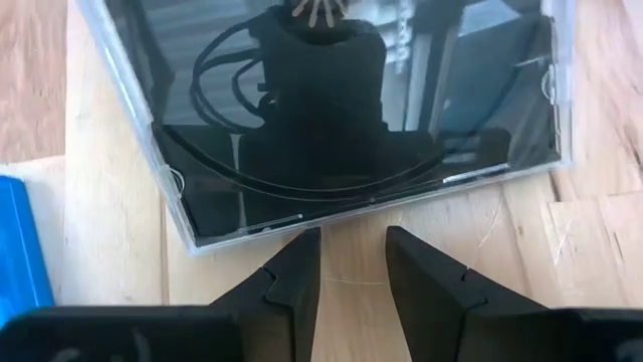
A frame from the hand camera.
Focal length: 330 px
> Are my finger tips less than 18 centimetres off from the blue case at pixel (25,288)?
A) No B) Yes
B) Yes
